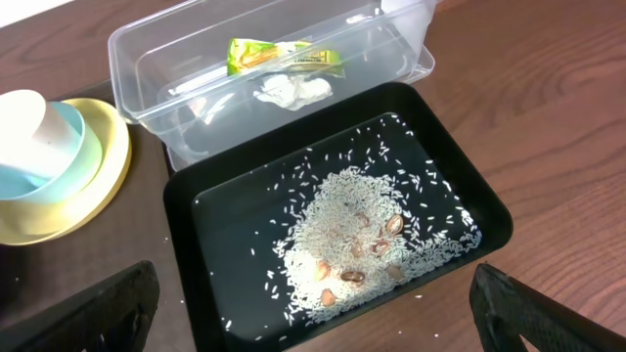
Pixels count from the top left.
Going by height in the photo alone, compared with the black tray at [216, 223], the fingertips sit lower.
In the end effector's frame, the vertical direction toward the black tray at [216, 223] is down.
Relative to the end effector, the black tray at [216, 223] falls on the left.
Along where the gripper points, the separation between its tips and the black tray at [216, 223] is 198 mm.
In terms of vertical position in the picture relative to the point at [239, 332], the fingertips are further up.
